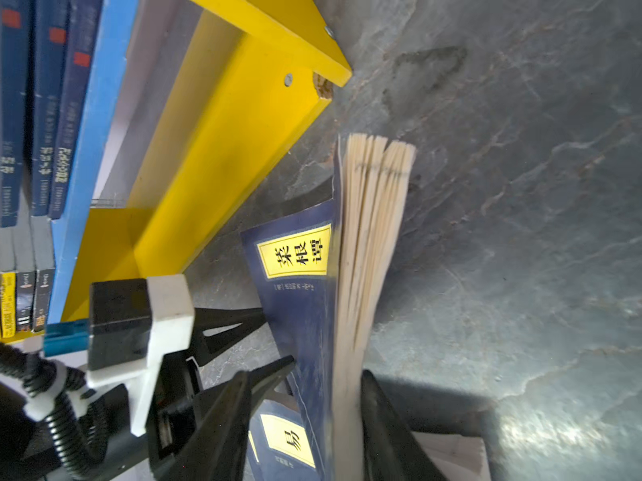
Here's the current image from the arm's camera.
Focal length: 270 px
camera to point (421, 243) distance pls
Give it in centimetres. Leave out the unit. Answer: 17.4
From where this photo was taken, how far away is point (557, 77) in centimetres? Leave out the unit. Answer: 13.0
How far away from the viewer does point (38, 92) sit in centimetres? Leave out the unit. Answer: 11.5
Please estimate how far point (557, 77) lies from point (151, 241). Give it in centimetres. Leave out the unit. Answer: 50.4
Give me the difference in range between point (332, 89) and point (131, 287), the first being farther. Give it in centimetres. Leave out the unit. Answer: 7.4
